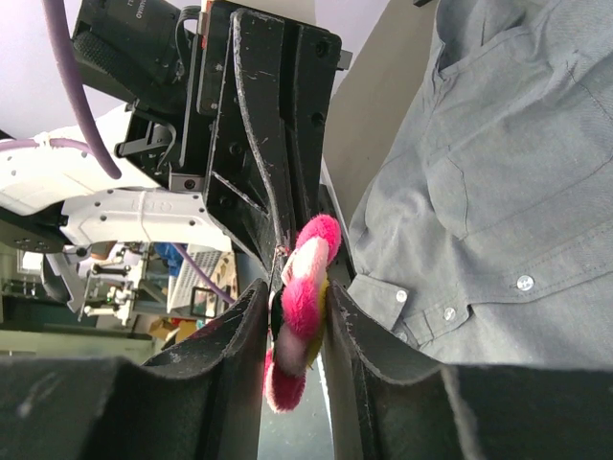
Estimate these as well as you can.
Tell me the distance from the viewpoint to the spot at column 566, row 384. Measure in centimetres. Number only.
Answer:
3.3
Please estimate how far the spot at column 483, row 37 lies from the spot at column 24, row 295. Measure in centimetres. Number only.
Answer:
503.0
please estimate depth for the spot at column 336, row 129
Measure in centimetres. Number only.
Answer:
59.6
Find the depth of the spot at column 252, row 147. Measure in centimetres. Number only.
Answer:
16.3
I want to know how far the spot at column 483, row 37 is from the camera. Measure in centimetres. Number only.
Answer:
33.3
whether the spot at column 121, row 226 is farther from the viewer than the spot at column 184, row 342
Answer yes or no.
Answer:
Yes
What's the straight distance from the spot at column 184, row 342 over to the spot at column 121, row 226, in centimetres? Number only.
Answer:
40.1
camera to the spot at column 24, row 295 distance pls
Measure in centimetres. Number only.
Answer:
407.1
